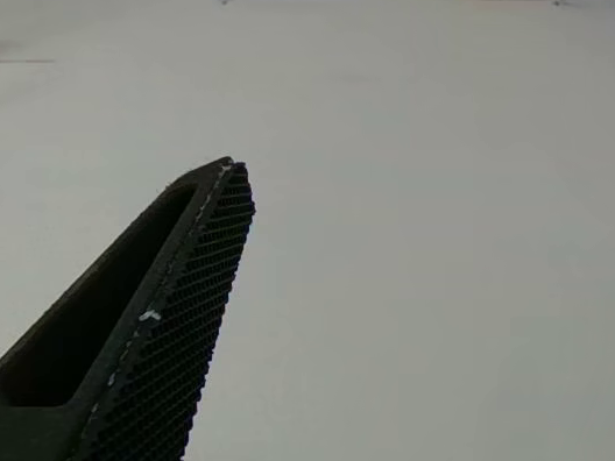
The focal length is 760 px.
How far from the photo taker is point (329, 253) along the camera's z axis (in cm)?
32.7

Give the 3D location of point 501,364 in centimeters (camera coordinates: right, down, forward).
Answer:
(7.0, 4.9, 26.8)

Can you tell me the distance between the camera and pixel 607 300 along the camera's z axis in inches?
11.16

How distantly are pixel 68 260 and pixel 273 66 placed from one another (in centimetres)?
17.5

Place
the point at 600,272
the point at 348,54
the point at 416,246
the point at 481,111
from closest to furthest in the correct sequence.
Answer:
1. the point at 600,272
2. the point at 416,246
3. the point at 481,111
4. the point at 348,54

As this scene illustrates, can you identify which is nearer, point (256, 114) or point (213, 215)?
point (213, 215)

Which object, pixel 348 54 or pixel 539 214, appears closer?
pixel 539 214

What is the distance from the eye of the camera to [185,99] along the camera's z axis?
0.44 m

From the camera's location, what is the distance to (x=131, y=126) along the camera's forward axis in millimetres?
425

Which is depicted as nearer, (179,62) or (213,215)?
(213,215)

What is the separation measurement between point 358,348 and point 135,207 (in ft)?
0.45

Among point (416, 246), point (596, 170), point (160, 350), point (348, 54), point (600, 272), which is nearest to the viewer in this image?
point (160, 350)

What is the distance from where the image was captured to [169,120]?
1.403ft

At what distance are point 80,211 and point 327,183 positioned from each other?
0.364 ft

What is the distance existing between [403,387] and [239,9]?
0.34m

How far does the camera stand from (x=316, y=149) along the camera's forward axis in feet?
1.28

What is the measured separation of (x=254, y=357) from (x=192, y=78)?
222 millimetres

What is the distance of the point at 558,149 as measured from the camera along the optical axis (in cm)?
36.4

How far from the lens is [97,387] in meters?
0.09

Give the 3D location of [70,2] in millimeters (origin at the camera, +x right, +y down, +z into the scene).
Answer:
(-159, -158, 566)

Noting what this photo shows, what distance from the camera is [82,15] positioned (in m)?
0.55

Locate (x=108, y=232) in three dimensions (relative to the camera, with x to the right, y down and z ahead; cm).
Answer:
(-8.3, 0.0, 35.8)
